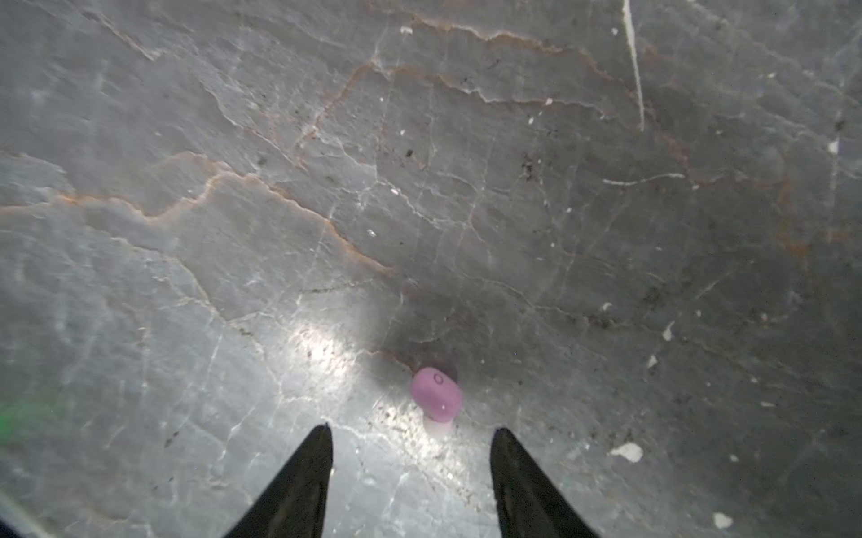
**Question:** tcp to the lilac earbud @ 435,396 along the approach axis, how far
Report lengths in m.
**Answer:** 0.022

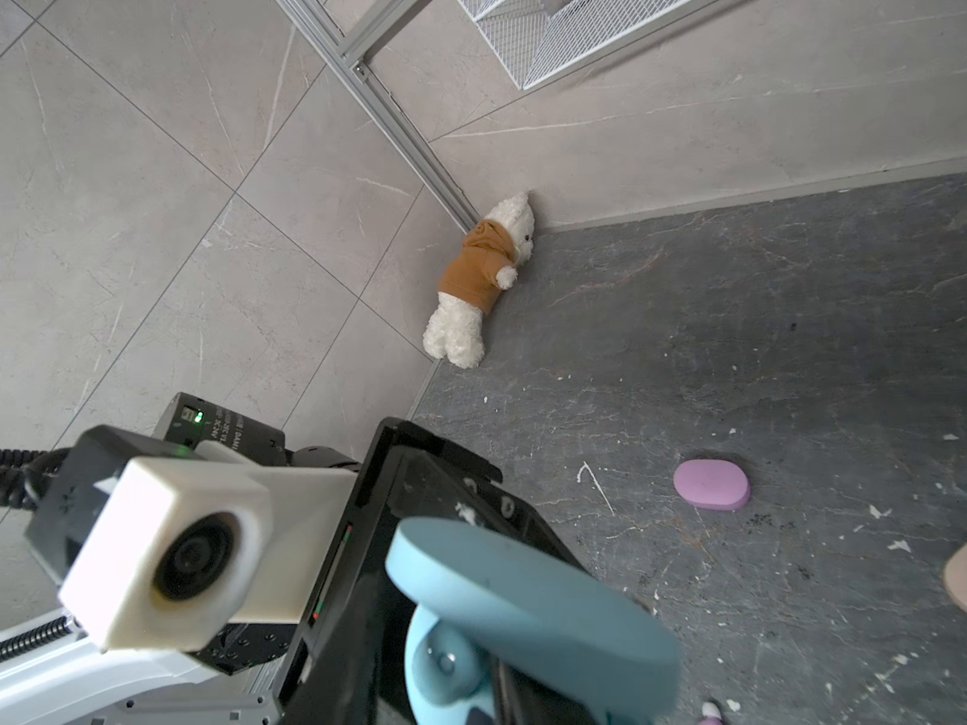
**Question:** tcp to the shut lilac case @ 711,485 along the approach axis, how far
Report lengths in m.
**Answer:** 0.231

